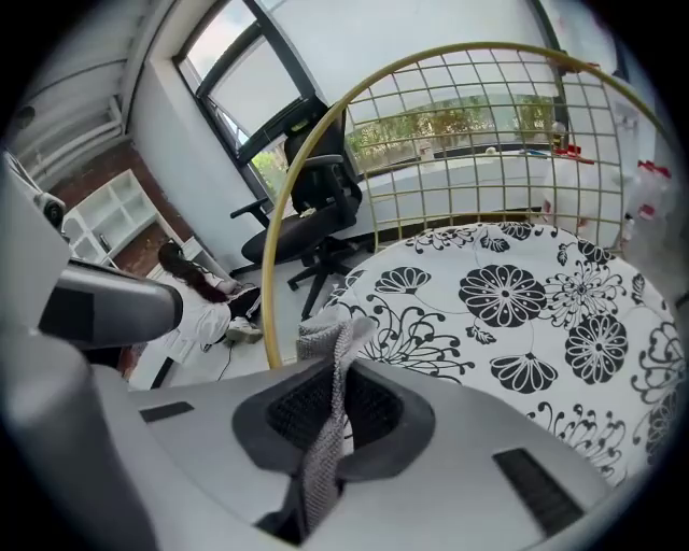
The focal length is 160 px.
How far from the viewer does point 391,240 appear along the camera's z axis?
1.084m

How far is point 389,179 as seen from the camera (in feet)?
2.864

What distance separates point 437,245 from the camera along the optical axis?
0.190 metres

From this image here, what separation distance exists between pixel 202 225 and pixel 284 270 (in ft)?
4.152

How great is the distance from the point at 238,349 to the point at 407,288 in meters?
1.223

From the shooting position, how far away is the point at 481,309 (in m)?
0.140

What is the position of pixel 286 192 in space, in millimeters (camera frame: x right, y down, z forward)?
(-68, -111, 187)

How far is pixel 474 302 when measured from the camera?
147mm

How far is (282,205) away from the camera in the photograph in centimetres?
18.6

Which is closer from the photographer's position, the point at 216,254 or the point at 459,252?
the point at 459,252

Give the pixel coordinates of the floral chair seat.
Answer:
(517,312)

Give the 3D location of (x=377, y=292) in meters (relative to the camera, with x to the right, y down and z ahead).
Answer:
(0.041, 0.014, 0.175)

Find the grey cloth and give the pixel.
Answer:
[339, 379]

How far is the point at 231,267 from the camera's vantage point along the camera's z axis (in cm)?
201.4

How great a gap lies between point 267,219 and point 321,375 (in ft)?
3.299

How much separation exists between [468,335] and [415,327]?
0.181 ft

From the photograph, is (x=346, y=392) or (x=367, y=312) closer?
(x=346, y=392)

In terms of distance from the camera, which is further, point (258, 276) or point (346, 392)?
point (258, 276)

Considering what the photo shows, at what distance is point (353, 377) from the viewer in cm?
8.7
